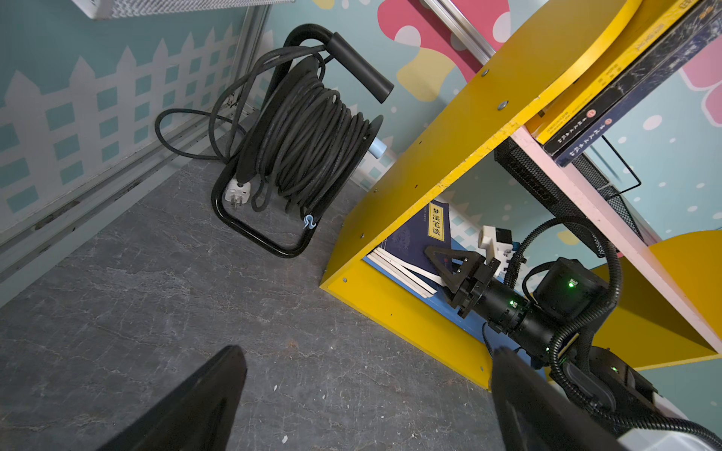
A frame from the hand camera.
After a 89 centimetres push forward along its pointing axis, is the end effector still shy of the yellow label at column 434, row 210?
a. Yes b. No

b

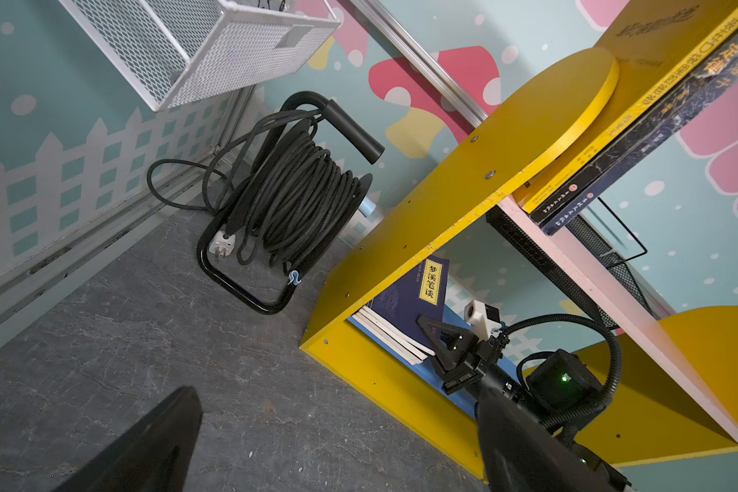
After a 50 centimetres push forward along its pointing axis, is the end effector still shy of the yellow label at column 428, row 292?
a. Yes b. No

b

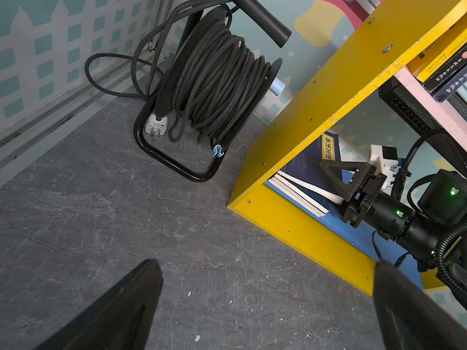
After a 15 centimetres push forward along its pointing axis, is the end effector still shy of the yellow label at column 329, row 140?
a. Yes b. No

a

